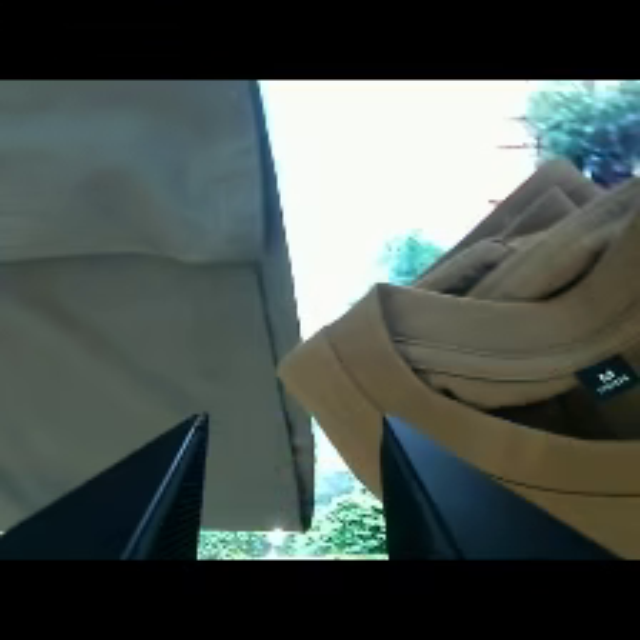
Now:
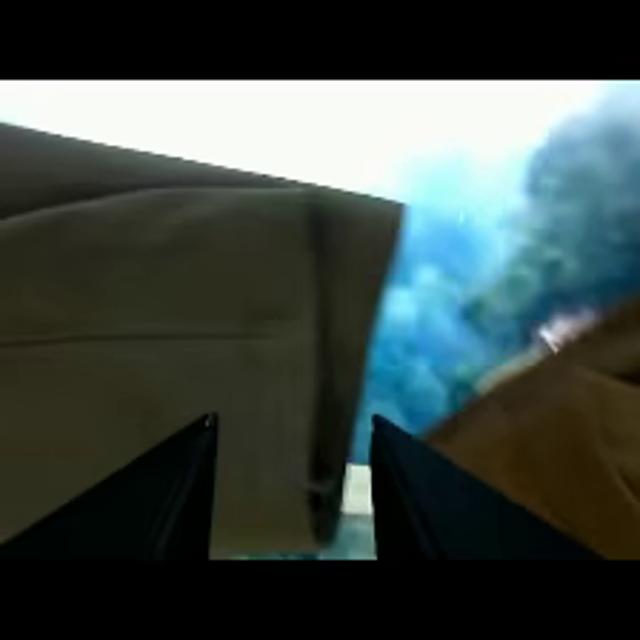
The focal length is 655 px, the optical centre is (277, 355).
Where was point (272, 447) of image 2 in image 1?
[220, 374]
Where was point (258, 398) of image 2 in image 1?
[204, 337]
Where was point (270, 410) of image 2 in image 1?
[214, 345]
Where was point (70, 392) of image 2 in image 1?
[70, 343]
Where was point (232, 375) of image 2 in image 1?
[183, 320]
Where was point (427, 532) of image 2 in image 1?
on the gripper
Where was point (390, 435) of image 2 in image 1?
on the gripper
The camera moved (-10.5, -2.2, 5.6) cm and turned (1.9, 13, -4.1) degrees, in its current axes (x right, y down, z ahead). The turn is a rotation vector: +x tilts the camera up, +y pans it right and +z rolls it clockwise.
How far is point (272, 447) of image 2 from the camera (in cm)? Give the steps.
Same point in image 1: (220, 374)
Lens distortion: small
Corrected for the turn = (220, 374) rotated by (-1.9, -13, 4.1) degrees = (62, 387)
Shift in x = 62 - 272 = -210 px
Pixels from centre = 62 - 277 = -215 px
Depth = (focal length × move right - pixels from centre × move ahead) / shift = (655 × (-10.5) - (-215) × 5.6) / (-210) = (-6877.5 - (-1204)) / (-210) = -5673.5 / (-210) = 27.0 cm
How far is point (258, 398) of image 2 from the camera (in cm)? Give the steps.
Same point in image 1: (204, 337)
Lens distortion: small
Corrected for the turn = (204, 337) rotated by (-1.9, -13, 4.1) degrees = (48, 347)
Shift in x = 48 - 258 = -210 px
Pixels from centre = 48 - 277 = -229 px
Depth = (focal length × move right - pixels from centre × move ahead) / shift = (655 × (-10.5) - (-229) × 5.6) / (-210) = (-6877.5 - (-1282.4)) / (-210) = -5595.1 / (-210) = 26.6 cm
